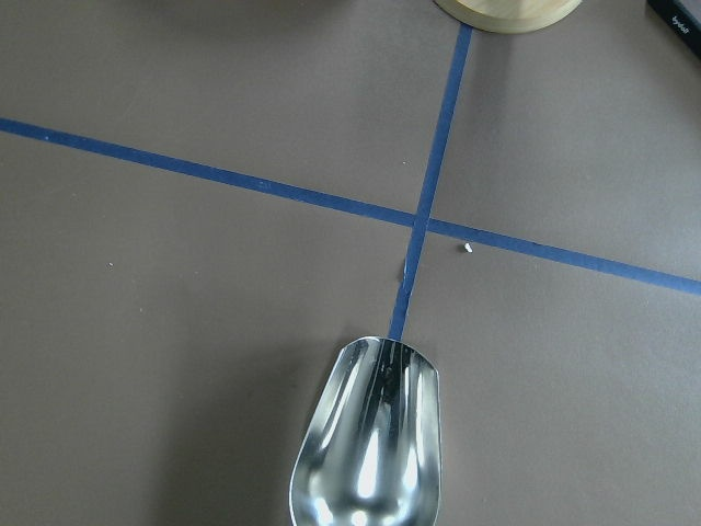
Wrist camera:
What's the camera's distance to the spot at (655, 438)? Estimated at 14.5 in.
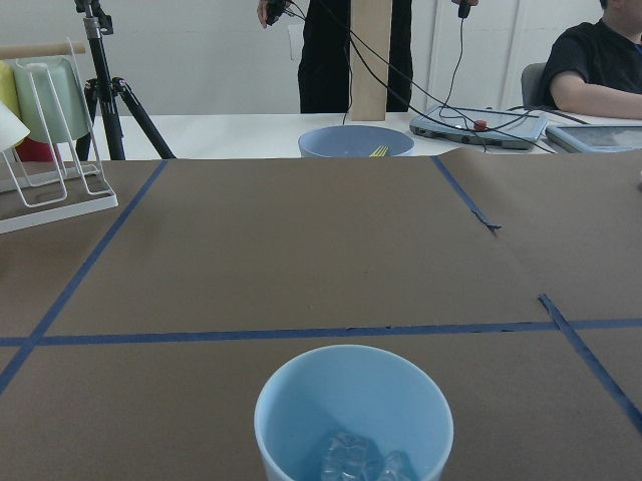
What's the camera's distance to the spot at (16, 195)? Estimated at 22.0 in.
